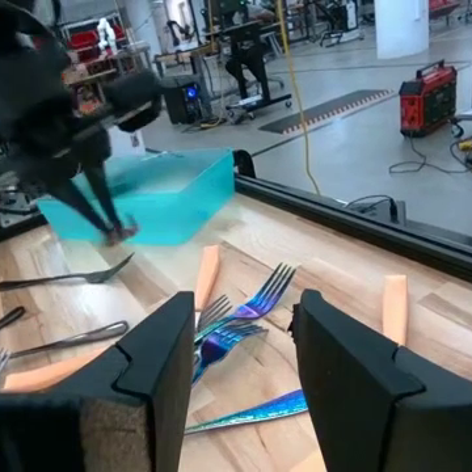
<question>Homework: given the wrist camera view, must the robot's hand move up or down to point directly at the blue fork at column 219, row 342?</question>
<answer>Down</answer>
<question>How far is the blue fork at column 219, row 342 from where the picture was taken?</question>
<answer>32.6 cm</answer>
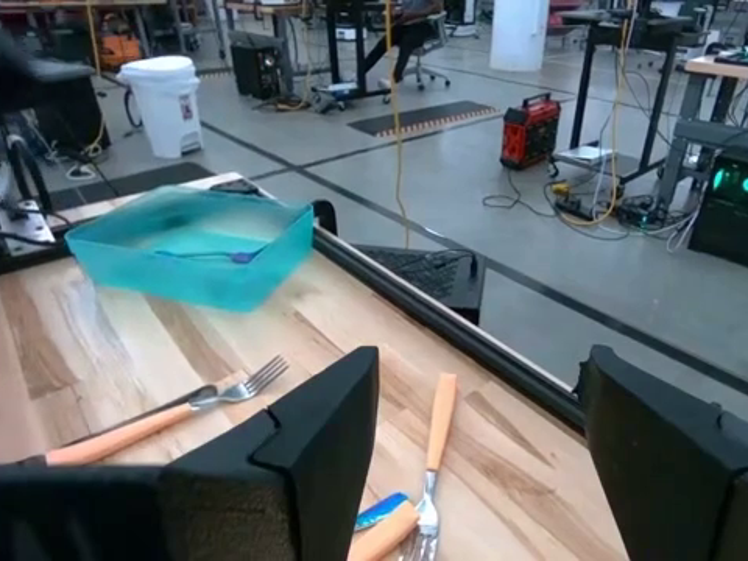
<question>Homework: given the wrist camera view, must the robot's hand move up or down to point directly at the fork at column 105, row 444?</question>
<answer>Down</answer>
<question>How far is the fork at column 105, row 444 from where the picture was taken?</question>
<answer>41.5 cm</answer>
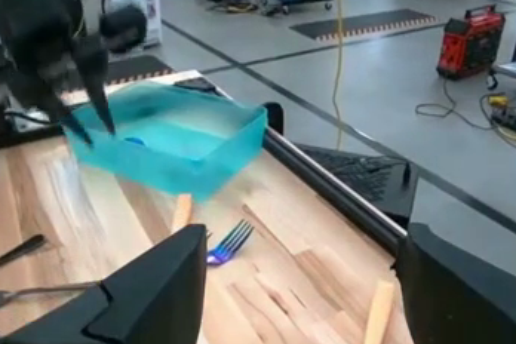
<question>Homework: given the wrist camera view, must the robot's hand move up or down to point directly at the iridescent blue fork at column 223, row 252?</question>
<answer>Down</answer>
<question>How far is the iridescent blue fork at column 223, row 252 from where the picture was taken?</question>
<answer>54.2 cm</answer>
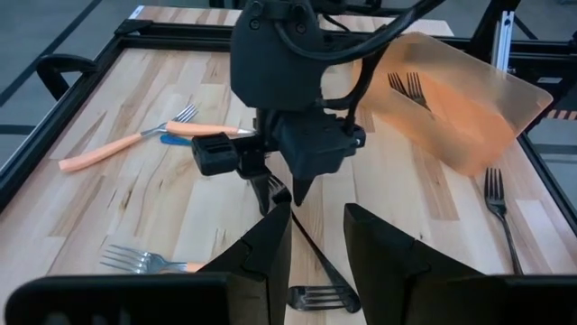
<question>How far is the fork at column 493, row 180 from where the picture was taken?</question>
<answer>40.9 cm</answer>
